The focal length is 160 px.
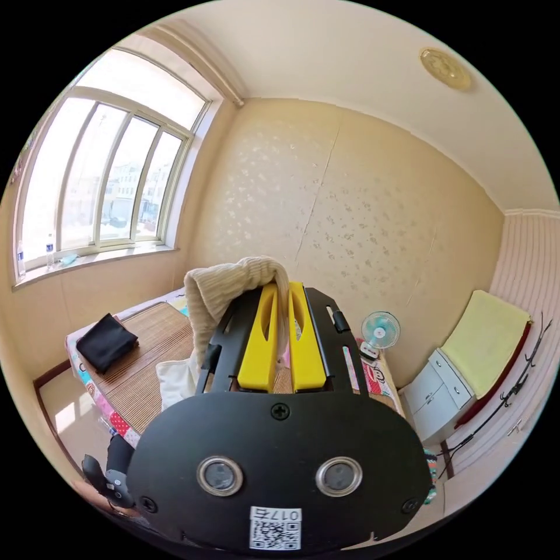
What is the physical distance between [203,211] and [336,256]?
70.49 inches

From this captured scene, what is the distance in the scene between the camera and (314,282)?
5.715ft

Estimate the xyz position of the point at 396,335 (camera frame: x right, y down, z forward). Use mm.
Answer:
(1072, 451, 1261)

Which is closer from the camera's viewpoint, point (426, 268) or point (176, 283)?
point (426, 268)

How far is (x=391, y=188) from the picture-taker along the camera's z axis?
128.6 cm

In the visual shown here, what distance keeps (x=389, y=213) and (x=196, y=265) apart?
8.071ft

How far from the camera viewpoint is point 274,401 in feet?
0.156

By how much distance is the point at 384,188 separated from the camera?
1311 mm

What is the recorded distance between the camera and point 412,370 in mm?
1627

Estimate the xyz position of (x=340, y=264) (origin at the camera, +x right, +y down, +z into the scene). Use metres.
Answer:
(0.617, -0.228, 1.628)

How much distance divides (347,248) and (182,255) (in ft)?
6.583

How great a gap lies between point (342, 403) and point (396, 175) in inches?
81.83

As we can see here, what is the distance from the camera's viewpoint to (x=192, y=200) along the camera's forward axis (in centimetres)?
171.4

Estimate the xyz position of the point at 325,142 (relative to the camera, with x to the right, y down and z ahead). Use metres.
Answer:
(0.488, -1.588, 1.351)

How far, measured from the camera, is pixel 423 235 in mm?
1296

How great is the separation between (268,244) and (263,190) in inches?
24.64

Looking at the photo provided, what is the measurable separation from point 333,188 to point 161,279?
2.210m

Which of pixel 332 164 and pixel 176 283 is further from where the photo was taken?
pixel 176 283

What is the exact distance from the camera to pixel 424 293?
141.3 cm

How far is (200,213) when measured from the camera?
192.5 centimetres
